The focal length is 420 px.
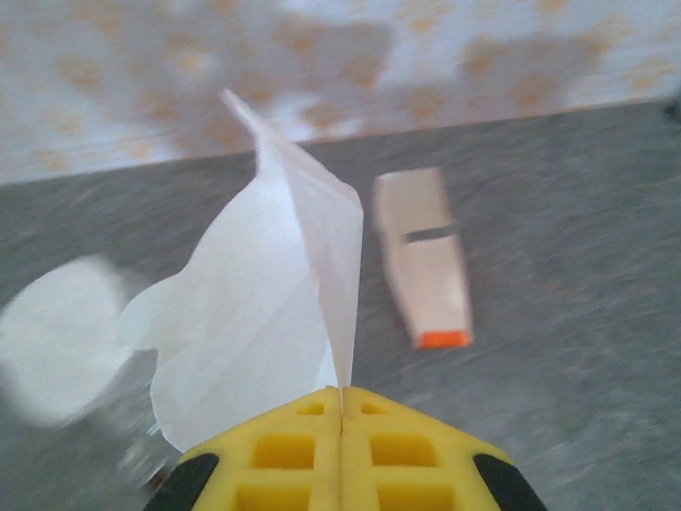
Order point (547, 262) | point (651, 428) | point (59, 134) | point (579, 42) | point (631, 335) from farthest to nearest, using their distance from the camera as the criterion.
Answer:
point (59, 134), point (579, 42), point (547, 262), point (631, 335), point (651, 428)

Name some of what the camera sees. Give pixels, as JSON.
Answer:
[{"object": "coffee filter", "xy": [255, 309]}]

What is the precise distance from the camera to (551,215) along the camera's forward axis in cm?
48.6

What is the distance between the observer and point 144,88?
1.776 feet

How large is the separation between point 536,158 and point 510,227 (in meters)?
0.117

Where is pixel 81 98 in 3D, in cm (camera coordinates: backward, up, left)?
(-55.2, 20.6, 35.3)

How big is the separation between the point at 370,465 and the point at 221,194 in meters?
0.568

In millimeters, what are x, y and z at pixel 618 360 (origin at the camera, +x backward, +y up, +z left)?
(-392, -103, -261)

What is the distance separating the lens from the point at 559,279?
0.444 m

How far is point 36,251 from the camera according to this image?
58.8 centimetres

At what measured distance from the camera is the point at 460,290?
372 millimetres

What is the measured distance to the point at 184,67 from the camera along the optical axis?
0.517 metres

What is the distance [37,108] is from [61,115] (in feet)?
0.089

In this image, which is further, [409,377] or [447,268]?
[409,377]

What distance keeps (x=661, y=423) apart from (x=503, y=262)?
19.9 cm

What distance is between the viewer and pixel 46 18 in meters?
0.464

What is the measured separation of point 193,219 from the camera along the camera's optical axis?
0.571 meters

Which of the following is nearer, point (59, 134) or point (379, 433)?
point (379, 433)
